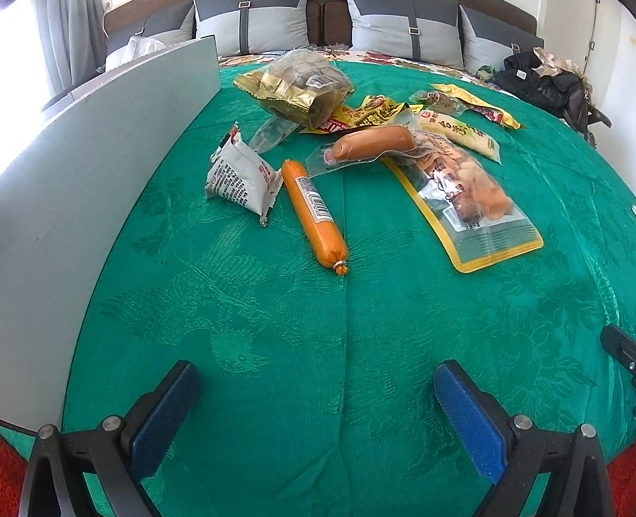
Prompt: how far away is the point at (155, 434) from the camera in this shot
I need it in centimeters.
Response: 6.2 cm.

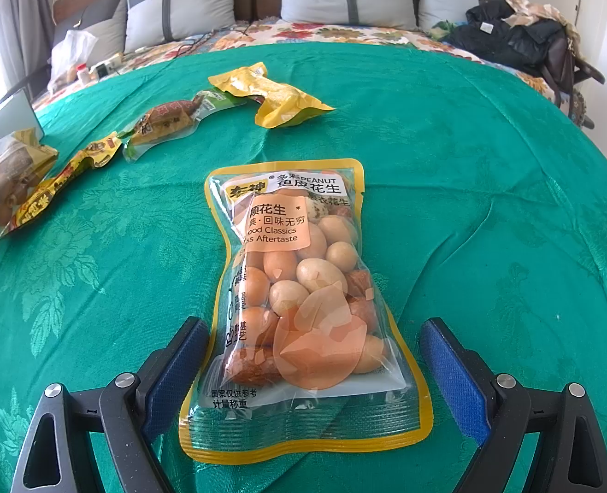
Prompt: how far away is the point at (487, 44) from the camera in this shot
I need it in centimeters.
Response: 66.2 cm.

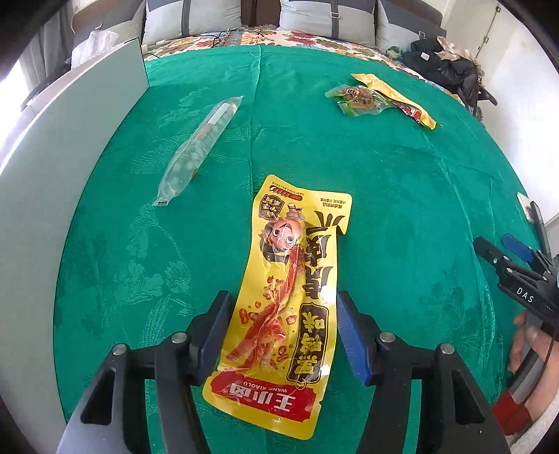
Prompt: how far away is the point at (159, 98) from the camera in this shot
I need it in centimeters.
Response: 21.4 cm.

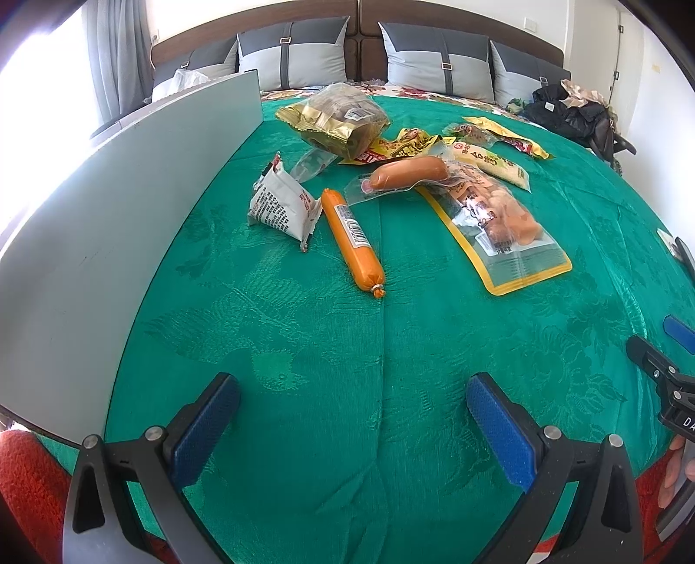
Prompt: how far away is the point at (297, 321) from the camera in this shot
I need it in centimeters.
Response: 13.3 cm.

